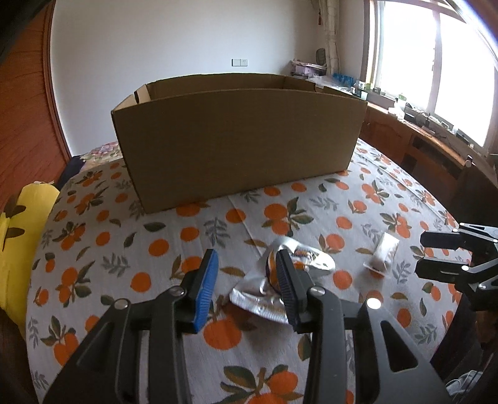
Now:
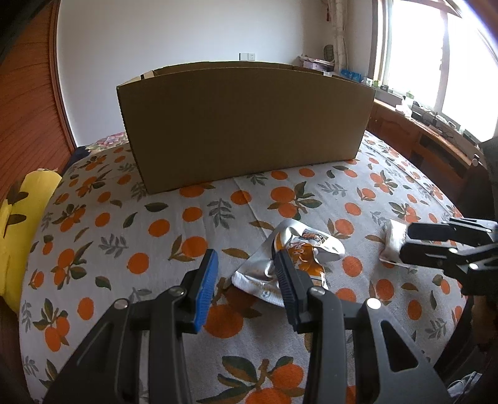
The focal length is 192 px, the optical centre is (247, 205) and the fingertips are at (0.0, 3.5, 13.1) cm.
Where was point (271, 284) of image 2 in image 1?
[266, 300]
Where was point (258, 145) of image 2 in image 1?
[251, 165]
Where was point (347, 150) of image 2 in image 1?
[339, 163]
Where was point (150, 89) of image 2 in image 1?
[145, 114]
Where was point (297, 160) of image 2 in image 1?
[290, 175]
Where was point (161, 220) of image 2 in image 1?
[160, 240]
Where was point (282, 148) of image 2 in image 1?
[274, 166]
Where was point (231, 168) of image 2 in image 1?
[225, 187]
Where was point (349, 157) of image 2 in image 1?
[340, 169]
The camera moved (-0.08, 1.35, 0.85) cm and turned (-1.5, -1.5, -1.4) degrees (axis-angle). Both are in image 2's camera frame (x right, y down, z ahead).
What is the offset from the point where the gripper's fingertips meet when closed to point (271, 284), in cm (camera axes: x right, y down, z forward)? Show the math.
In image 1: (266, 300)
Lens distortion: too large to triangulate
Depth by eye ≈ 12.1 cm
Right of the camera ≈ 1.6 cm
Down from the camera ≈ 5.3 cm
From the fingertips = (right, down, depth) − fingertips = (1.6, 5.3, 12.1) − (0.0, 3.5, 13.1) = (1.6, 1.8, -1.0) cm
Would the fingertips close on that exact spot? maybe
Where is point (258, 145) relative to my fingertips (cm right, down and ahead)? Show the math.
In image 1: (251, 165)
Lens distortion: too large to triangulate
Depth by eye ≈ 19.6 cm
Right of the camera ≈ 1.2 cm
Down from the camera ≈ -6.4 cm
From the fingertips = (right, down, depth) − fingertips = (1.2, -6.4, 19.6) − (0.0, 3.5, 13.1) = (1.2, -9.9, 6.5) cm
Would the fingertips close on that exact spot? no
